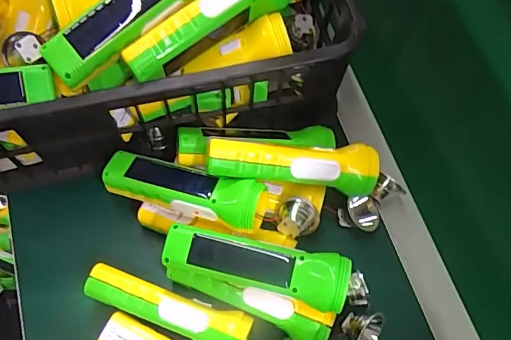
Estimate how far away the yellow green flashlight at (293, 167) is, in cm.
41.8
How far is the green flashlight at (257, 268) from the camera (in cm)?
39.0
